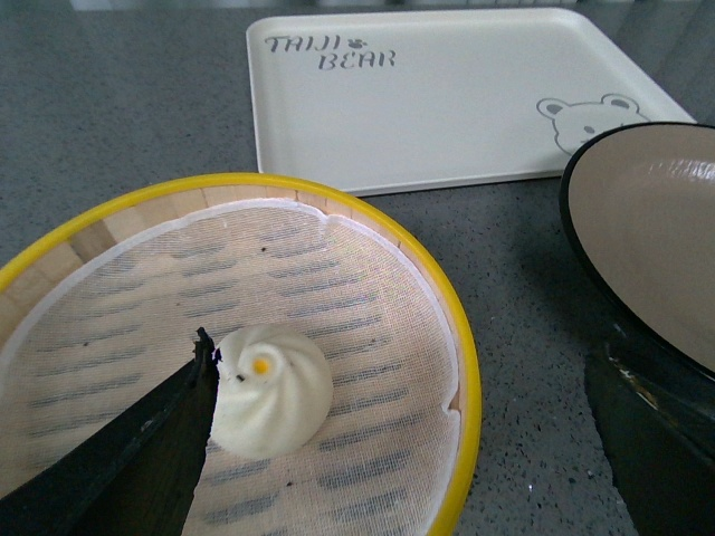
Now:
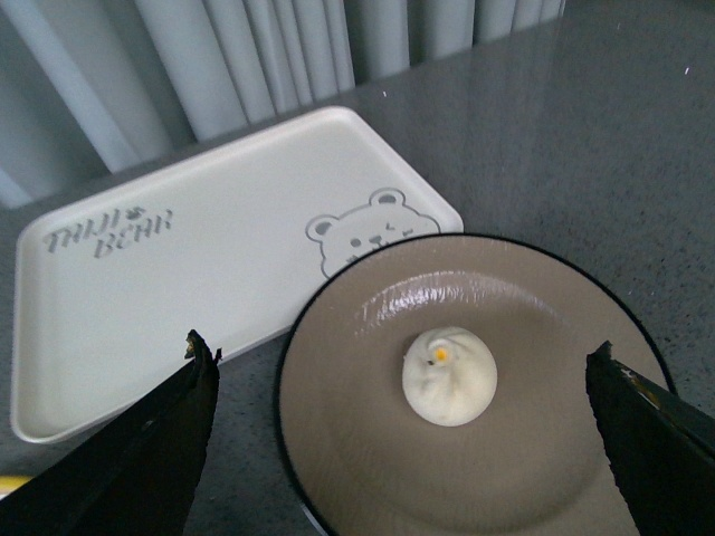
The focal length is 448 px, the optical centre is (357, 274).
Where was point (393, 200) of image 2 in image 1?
[627, 106]
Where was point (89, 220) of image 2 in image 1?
[311, 37]
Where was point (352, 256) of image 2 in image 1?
[586, 140]
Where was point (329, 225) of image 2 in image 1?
[560, 108]
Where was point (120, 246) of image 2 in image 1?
[343, 66]
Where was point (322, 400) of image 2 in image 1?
[597, 230]
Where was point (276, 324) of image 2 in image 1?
[510, 169]
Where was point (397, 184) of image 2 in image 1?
[630, 95]
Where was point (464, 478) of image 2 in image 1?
out of view
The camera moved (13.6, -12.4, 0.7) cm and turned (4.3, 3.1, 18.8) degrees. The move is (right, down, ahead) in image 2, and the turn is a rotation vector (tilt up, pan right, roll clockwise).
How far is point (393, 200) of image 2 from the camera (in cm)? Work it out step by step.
Match in image 1: (627, 106)
Lens distortion: small
Corrected for the turn = (627, 106) rotated by (-4.3, -3.1, -18.8) degrees = (529, 78)
Parallax in x = 529 − 393 = 136 px
Pixels from centre = 529 − 357 = 172 px
Depth = (focal length × move right − pixels from centre × move ahead) ÷ parallax = (448 × 13.6 − 172 × 0.7) ÷ 136 = (6092.8 − 120.4) ÷ 136 = 5972.4 ÷ 136 = 43.9 cm
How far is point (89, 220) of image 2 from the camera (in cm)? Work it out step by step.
Match in image 1: (311, 37)
Lens distortion: small
Corrected for the turn = (311, 37) rotated by (-4.3, -3.1, -18.8) degrees = (222, 106)
Parallax in x = 222 − 89 = 133 px
Pixels from centre = 222 − 357 = -135 px
Depth = (focal length × move right − pixels from centre × move ahead) ÷ parallax = (448 × 13.6 − (-135) × 0.7) ÷ 133 = (6092.8 − (-94.5)) ÷ 133 = 6187.3 ÷ 133 = 46.5 cm
